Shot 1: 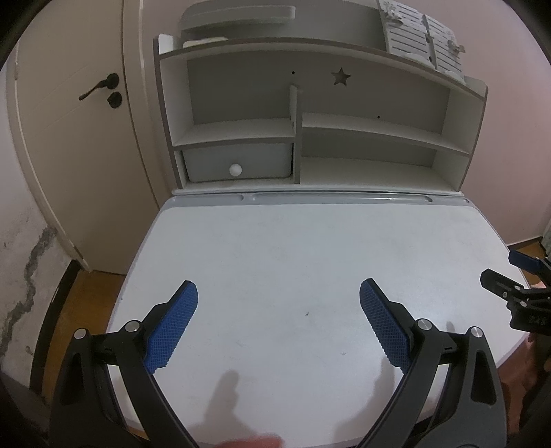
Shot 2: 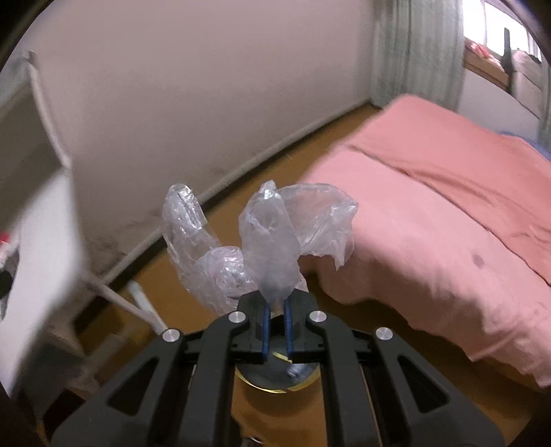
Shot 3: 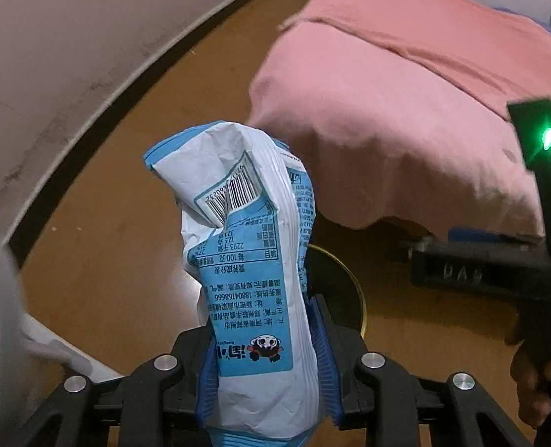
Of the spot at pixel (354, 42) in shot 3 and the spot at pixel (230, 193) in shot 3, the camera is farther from the spot at pixel (354, 42) in shot 3.
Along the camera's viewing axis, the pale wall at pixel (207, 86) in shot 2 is 71.3 cm out.
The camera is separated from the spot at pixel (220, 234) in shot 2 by 101.2 cm.
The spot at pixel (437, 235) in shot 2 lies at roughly 40.8 cm from the camera.
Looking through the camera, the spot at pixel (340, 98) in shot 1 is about 44.5 cm away.
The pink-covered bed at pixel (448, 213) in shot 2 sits 47.1 cm from the camera.
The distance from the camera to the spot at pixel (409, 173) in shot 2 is 57.9 cm.
